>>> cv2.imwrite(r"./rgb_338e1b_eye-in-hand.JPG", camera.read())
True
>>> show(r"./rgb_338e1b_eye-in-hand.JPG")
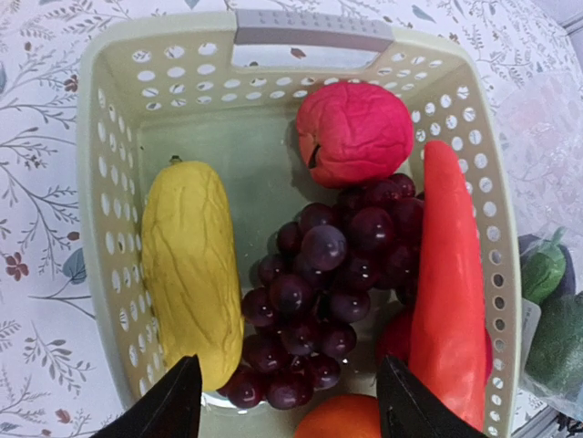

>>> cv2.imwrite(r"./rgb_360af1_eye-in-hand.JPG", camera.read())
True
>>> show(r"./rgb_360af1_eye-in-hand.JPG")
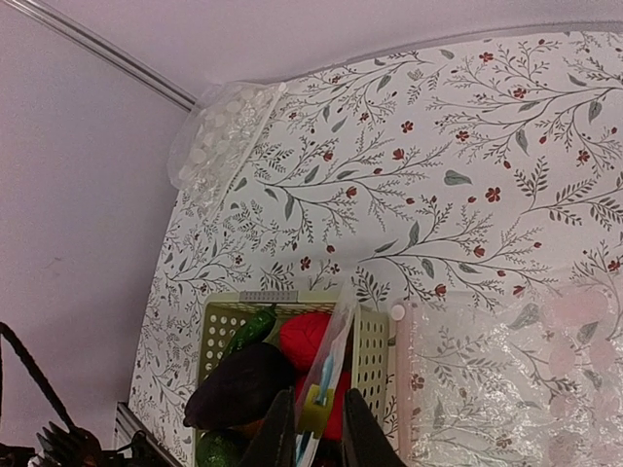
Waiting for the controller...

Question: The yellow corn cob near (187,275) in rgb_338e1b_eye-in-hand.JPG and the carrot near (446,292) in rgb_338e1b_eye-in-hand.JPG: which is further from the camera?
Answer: The yellow corn cob

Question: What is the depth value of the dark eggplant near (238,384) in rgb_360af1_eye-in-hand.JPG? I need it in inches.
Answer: 11.3 inches

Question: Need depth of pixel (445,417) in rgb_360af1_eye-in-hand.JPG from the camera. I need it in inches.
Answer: 10.2 inches

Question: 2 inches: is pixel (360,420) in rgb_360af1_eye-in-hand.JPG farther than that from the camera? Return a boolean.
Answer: True

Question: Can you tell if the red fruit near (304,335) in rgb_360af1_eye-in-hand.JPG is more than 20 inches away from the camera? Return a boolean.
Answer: False

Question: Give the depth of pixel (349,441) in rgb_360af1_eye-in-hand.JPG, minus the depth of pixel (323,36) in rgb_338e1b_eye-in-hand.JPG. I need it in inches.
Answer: -2.3 inches

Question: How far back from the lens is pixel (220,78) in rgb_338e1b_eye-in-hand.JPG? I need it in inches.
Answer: 5.8 inches

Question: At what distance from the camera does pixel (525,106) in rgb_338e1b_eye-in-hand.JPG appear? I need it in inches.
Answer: 11.8 inches

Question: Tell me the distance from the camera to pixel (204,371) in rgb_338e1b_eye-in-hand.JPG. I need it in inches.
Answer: 5.3 inches

